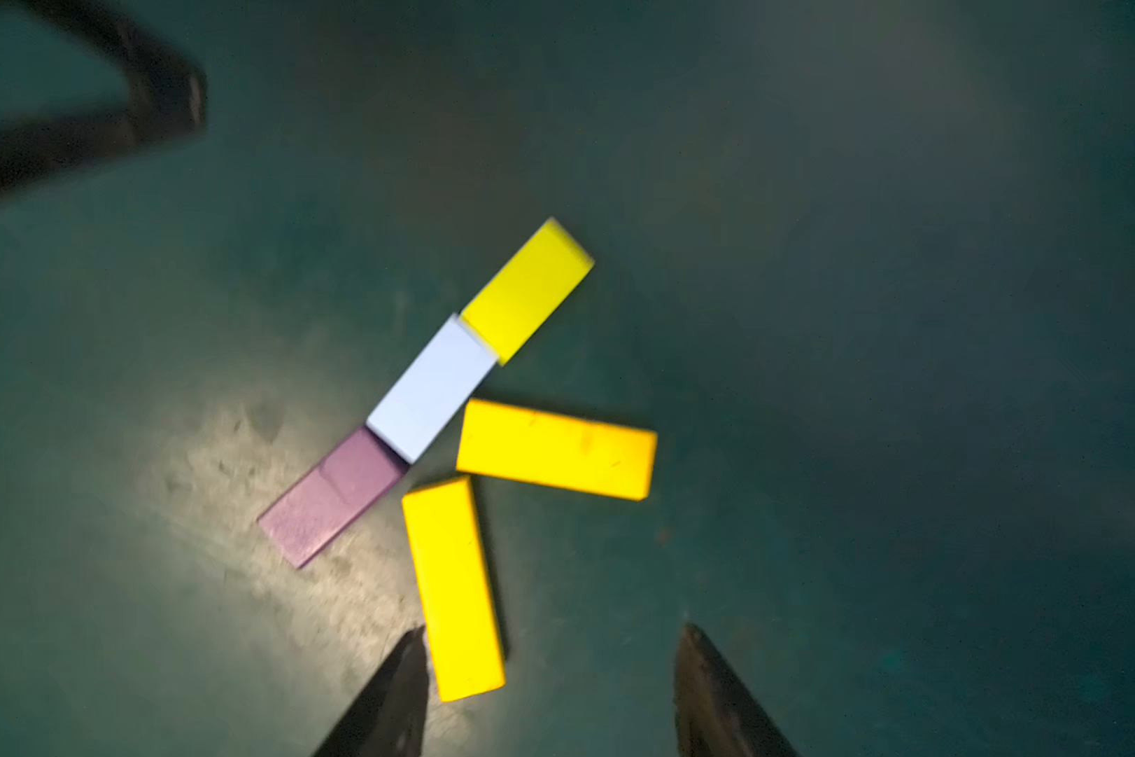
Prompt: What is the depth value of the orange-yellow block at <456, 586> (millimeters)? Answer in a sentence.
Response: From the viewpoint of this photo, the orange-yellow block at <456, 586> is 214 millimeters away.

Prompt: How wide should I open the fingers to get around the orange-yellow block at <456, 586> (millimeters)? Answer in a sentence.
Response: The orange-yellow block at <456, 586> is roughly 32 millimeters across.

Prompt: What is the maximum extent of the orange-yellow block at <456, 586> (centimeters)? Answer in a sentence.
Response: The true length of the orange-yellow block at <456, 586>, not its pixel size, is 9.1 centimeters.

